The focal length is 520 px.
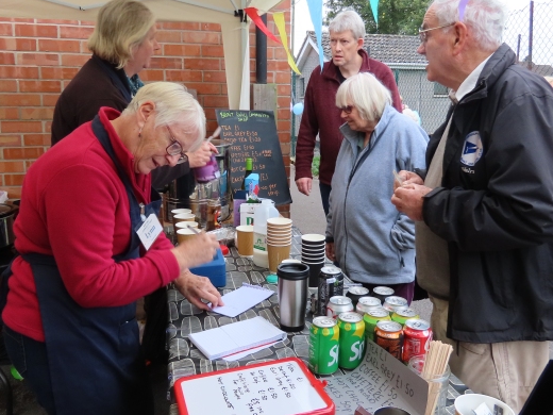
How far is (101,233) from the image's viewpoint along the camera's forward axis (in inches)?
58.4

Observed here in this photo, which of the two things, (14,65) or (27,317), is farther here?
(14,65)

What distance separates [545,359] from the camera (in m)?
1.67

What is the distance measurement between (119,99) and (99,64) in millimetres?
229

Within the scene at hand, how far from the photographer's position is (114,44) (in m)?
2.59

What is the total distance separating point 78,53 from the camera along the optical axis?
3858 mm

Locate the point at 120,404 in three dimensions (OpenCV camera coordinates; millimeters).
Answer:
(-510, 647, 1744)

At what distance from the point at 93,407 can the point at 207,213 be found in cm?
151

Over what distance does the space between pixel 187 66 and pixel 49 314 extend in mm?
2835

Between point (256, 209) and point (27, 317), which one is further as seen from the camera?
point (256, 209)

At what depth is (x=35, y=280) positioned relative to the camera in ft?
5.25

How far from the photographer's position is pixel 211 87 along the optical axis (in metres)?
4.14

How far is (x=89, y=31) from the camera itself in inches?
151

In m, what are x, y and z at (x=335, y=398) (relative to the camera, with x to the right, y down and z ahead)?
(0.15, 0.49, 1.34)

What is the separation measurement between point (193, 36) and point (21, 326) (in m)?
2.94

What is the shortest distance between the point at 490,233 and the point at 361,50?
262cm

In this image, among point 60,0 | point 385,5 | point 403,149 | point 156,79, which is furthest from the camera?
point 385,5

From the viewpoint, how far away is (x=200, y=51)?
4.07 metres

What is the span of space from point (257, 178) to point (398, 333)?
211cm

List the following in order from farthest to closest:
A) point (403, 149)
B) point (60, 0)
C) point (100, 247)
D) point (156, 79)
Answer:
1. point (156, 79)
2. point (60, 0)
3. point (403, 149)
4. point (100, 247)

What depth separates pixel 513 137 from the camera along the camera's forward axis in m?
1.48

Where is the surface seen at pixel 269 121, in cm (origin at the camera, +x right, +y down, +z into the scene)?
(-5, -67, 409)

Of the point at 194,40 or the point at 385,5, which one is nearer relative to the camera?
the point at 194,40
